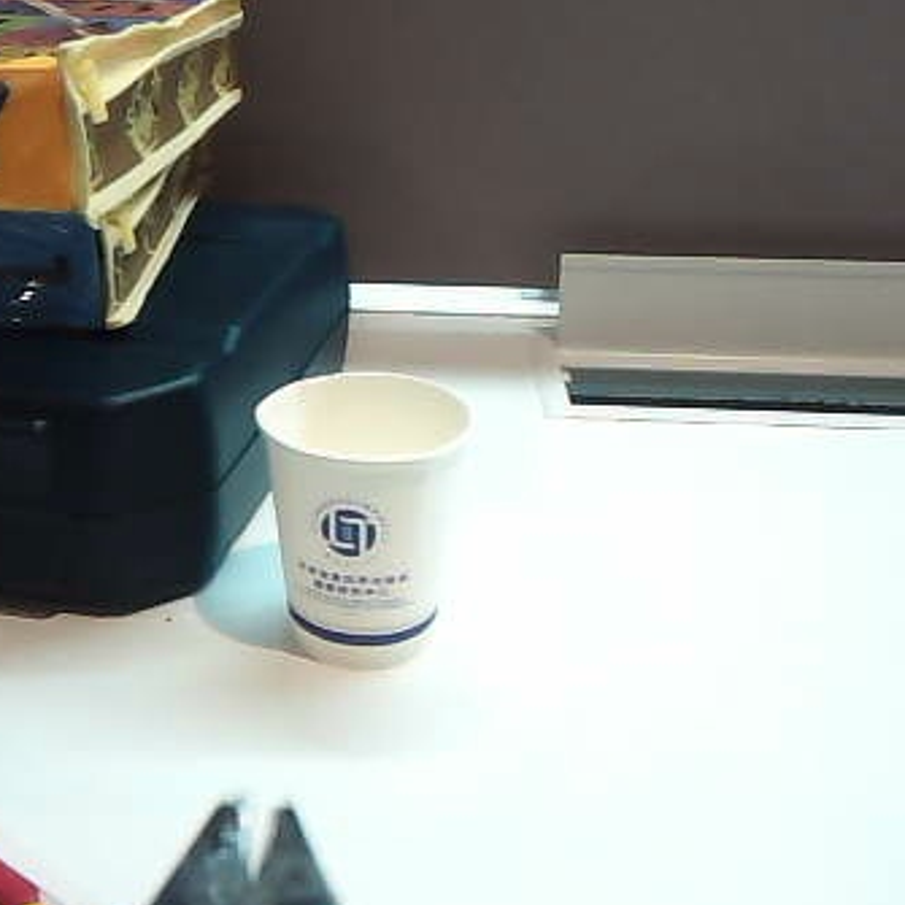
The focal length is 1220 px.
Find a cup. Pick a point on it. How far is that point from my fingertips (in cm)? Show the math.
Where the fingertips would meet: at (251, 856), depth ≈ 9.5 cm
Cup: at (333, 498), depth ≈ 39.3 cm
Ahead = object depth − fingertip depth = 39.3 − 9.5 = 29.8 cm
Right of the fingertips ≈ -0.3 cm
Down from the fingertips ≈ 0.5 cm
Total distance = √(ahead² + right² + down²) = √(29.8² + (-0.3)² + 0.5²) = 29.8 cm
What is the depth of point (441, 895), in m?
0.331
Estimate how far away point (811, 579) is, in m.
0.483
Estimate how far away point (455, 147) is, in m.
0.716
